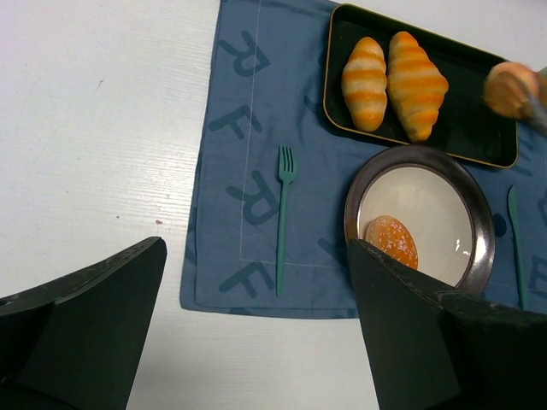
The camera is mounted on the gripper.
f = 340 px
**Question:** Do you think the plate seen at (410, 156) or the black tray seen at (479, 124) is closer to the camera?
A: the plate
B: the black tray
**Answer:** A: the plate

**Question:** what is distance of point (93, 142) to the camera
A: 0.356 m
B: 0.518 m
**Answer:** A: 0.356 m

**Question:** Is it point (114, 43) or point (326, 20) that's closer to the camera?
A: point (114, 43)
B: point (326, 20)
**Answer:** A: point (114, 43)

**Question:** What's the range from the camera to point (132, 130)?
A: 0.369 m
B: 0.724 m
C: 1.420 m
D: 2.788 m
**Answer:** A: 0.369 m

